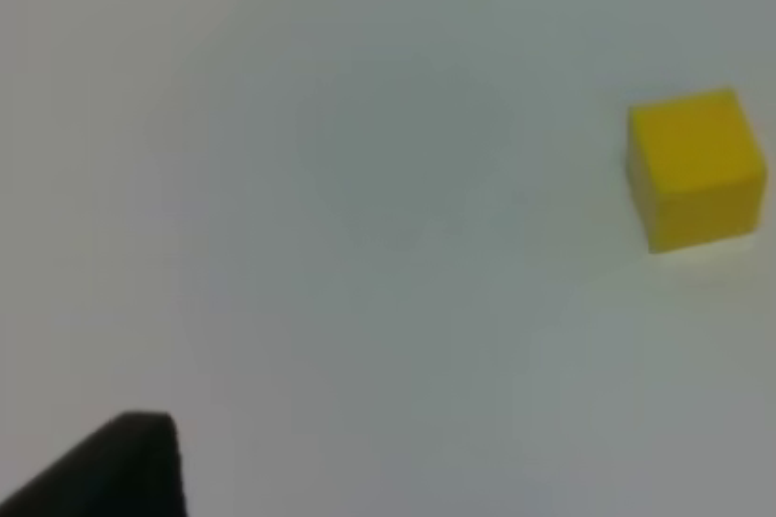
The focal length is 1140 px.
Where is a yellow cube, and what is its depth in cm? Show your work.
Pixel: (696, 170)
Edge pixels: (682, 96), (711, 242)
Apparent span = √((711 - 682)² + (242 - 96)²) = 149 px
True span ≈ 5.1 cm
Distance = focal length × true span / apparent span = 1140 × 5.1 / 149 = 39.0 cm
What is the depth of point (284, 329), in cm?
37.6
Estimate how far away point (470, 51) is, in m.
0.460
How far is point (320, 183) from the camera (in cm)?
41.6
